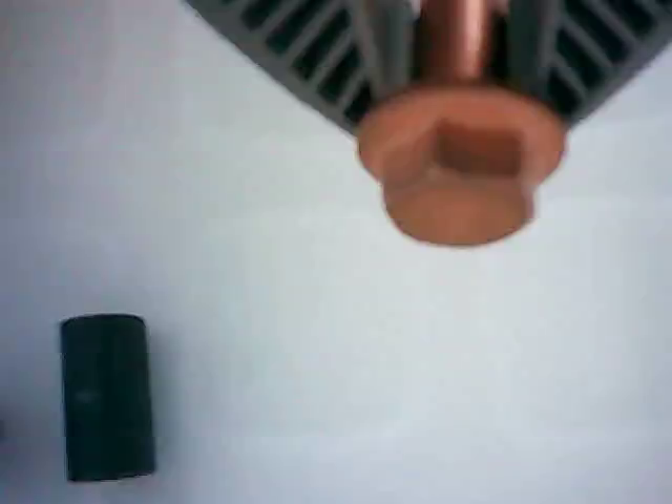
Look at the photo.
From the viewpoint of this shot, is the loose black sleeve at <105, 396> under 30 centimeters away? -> Yes
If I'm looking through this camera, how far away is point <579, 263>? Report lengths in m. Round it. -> I'd estimate 0.24 meters.
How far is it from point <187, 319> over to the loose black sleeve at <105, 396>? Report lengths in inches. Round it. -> My estimate is 2 inches.
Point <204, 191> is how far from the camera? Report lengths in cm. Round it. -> It's about 22 centimeters away.
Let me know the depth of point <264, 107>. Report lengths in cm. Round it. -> I'd say 21 centimeters.
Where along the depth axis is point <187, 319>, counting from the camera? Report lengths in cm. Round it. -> Estimated at 24 centimeters.
